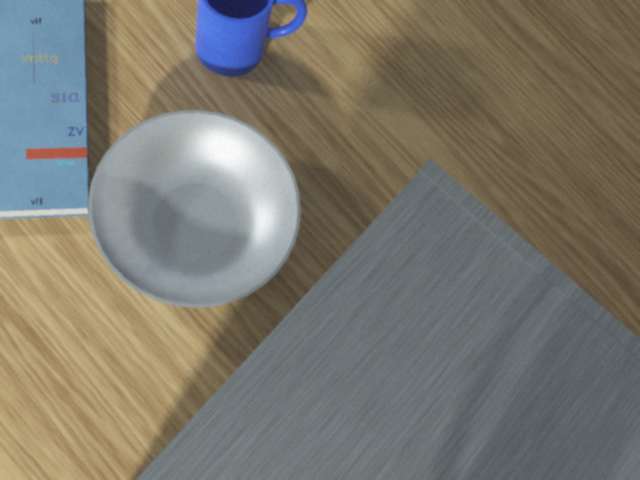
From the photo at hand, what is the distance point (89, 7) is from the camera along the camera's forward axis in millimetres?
869

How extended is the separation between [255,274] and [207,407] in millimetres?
295

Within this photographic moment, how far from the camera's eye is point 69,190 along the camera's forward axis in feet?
2.579

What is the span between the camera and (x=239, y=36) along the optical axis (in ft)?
2.626

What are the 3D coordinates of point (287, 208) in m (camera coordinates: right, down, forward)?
(-0.030, -0.029, 0.801)

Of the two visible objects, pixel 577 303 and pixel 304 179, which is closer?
pixel 577 303

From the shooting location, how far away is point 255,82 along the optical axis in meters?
0.873

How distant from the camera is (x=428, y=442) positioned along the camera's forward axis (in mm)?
510

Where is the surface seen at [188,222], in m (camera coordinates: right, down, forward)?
(-0.121, -0.016, 0.812)

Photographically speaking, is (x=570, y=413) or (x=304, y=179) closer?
(x=570, y=413)

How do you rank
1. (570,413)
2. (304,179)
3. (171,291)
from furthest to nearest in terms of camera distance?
(304,179)
(171,291)
(570,413)

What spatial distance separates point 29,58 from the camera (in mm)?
819

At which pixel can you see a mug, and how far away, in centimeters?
(239, 37), 80.2 centimeters

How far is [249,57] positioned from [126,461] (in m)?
0.388

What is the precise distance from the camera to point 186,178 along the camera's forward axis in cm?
82.5

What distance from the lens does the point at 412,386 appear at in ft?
1.703

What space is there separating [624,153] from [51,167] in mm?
574

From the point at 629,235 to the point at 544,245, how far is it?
93 mm
